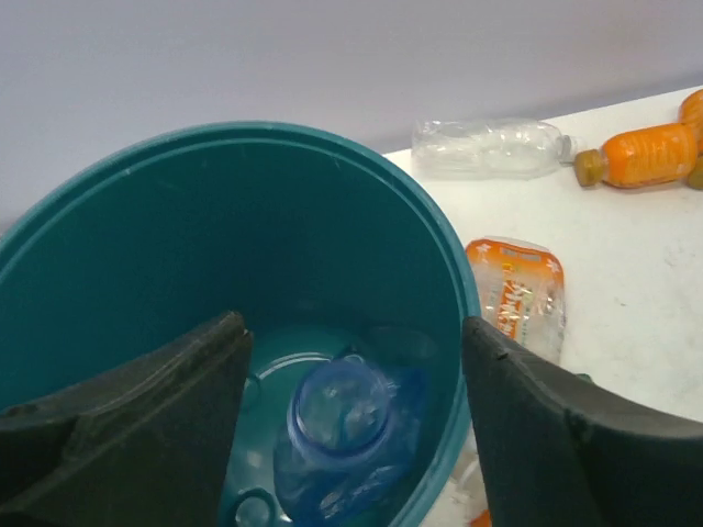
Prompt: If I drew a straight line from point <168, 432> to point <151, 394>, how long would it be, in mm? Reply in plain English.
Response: Going straight from point <168, 432> to point <151, 394> covers 13 millimeters.

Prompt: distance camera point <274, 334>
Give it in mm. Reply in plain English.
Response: The depth at point <274, 334> is 429 millimeters.

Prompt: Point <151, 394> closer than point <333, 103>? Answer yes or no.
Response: yes

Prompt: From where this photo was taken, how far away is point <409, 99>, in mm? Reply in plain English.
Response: Seen from the camera, point <409, 99> lies at a depth of 565 millimeters.

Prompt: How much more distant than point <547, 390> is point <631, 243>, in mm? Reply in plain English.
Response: Along the depth axis, point <631, 243> lies beyond point <547, 390> by 432 millimeters.

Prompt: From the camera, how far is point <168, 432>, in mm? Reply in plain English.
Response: Seen from the camera, point <168, 432> lies at a depth of 99 millimeters.

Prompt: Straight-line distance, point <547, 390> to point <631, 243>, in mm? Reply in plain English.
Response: The distance from point <547, 390> to point <631, 243> is 515 millimeters.

